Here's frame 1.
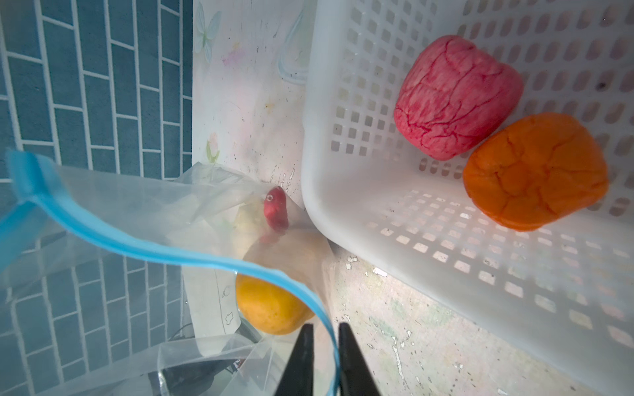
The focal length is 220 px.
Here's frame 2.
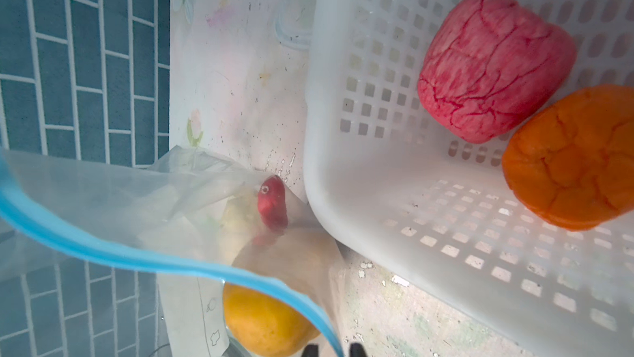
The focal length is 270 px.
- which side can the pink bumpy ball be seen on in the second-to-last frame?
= right
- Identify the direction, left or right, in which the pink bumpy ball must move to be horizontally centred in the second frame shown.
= left
